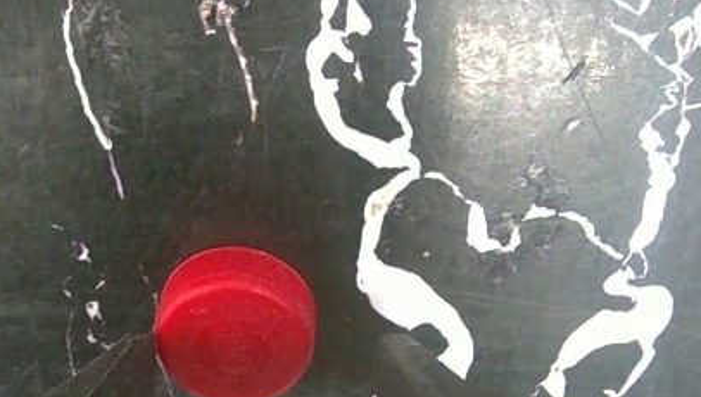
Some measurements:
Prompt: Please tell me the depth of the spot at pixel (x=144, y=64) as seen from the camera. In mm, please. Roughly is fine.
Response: ~129 millimeters

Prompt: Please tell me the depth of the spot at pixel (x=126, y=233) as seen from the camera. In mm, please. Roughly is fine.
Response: ~143 millimeters

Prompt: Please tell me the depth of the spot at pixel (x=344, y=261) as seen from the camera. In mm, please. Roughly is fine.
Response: ~149 millimeters

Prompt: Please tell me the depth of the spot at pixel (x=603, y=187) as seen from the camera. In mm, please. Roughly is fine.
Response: ~145 millimeters

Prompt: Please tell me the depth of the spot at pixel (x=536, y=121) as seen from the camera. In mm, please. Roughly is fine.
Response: ~139 millimeters

